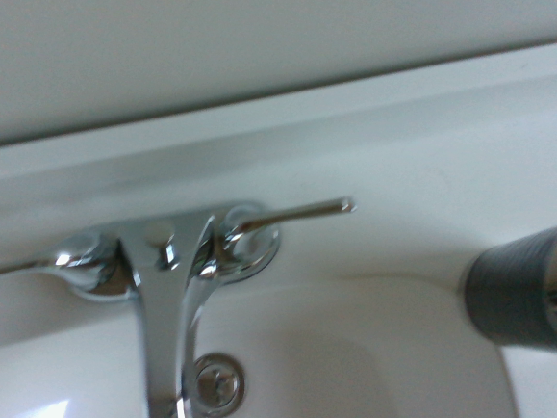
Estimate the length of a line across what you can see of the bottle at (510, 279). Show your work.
True size ~ 5.8 cm
Opposite edges: (510, 243), (510, 345)
Apparent size = 345 - 243 = 102 px
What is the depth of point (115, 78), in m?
0.323
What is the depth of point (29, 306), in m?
0.385
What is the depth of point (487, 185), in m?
0.387
